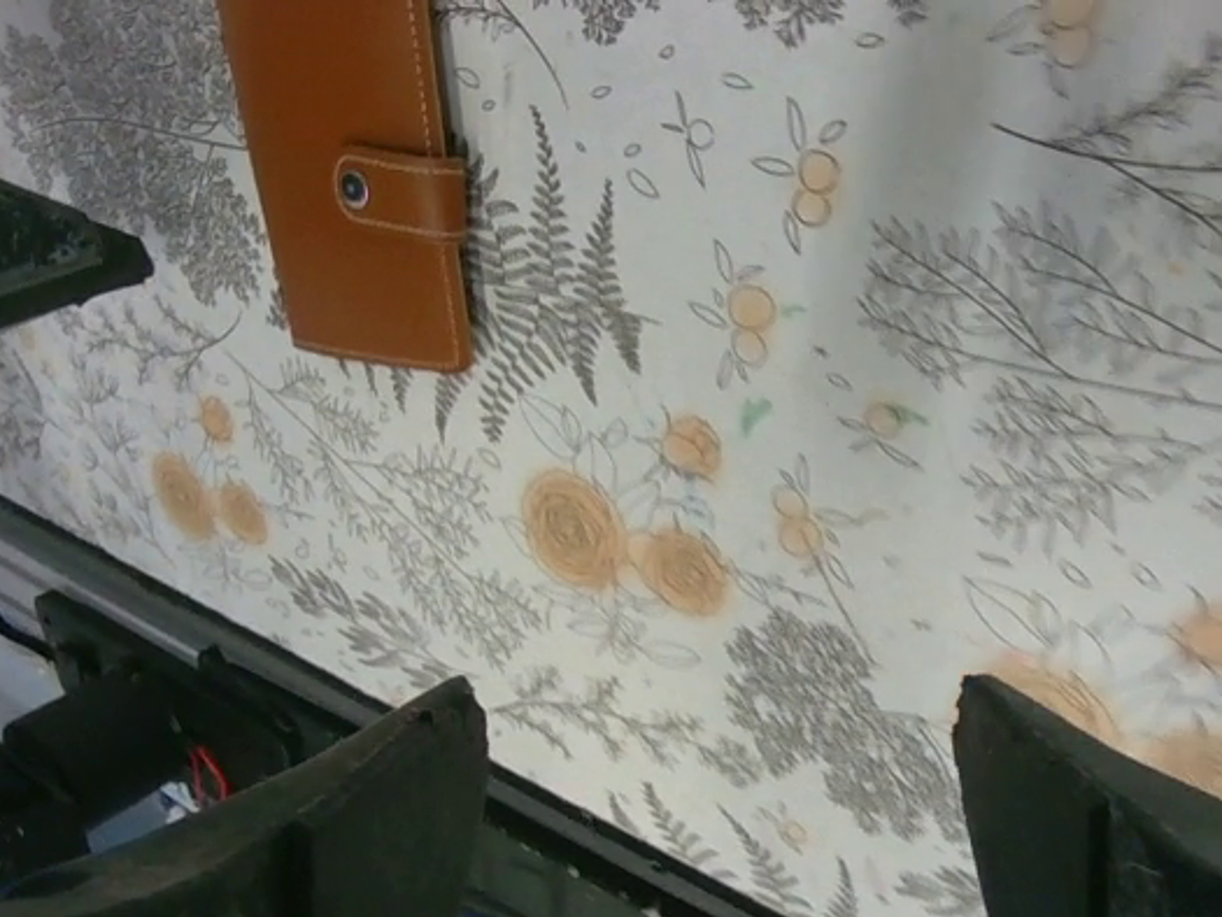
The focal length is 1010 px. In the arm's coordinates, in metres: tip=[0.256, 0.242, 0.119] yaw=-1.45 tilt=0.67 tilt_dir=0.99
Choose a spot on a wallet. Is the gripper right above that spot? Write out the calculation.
Wallet: pixel (364, 198)
Going straight down, the gripper lands at: (974, 464)
Gap right in the image ≈ -0.171 m
Gap up in the image ≈ 0.053 m
Image right, in the arm's axes = (cos(yaw), sin(yaw)) = (cos(-1.45), sin(-1.45)) = (0.121, -0.993)
Image up, in the arm's axes = (-sin(yaw), cos(yaw)) = (0.993, 0.121)
Move = gap right × image right + gap up × image up = -0.171 × (0.121, -0.993) + 0.053 × (0.993, 0.121) = (0.032, 0.176) m
Target = tip + move = (0.256, 0.242) + (0.032, 0.176) = (0.288, 0.418) m
Length of the move = √(0.032² + 0.176²) = 0.179 m
Lined up (within 0.02 m)? 0.179 ≥ 0.02, so no
